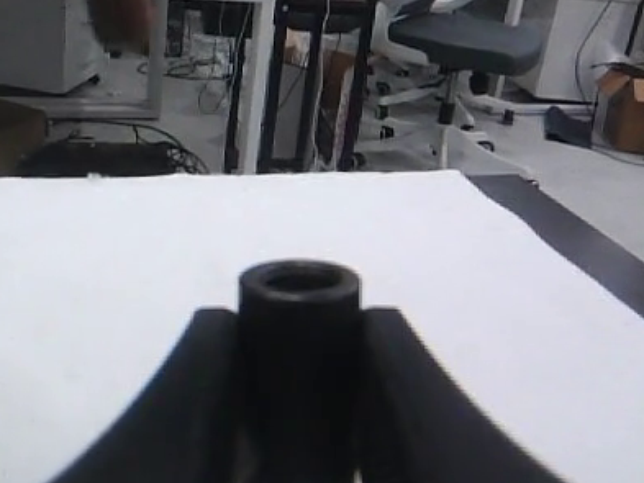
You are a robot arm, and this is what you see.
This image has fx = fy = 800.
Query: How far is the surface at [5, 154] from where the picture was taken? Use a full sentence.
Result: The camera is separated from the surface at [5, 154] by 6.8 feet.
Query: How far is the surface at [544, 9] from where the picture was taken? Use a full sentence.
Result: The camera is separated from the surface at [544, 9] by 12.0 feet.
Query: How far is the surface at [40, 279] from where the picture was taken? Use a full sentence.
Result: The camera is separated from the surface at [40, 279] by 1.8 feet.
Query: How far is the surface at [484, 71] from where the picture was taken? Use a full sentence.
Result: The camera is separated from the surface at [484, 71] by 8.5 feet.
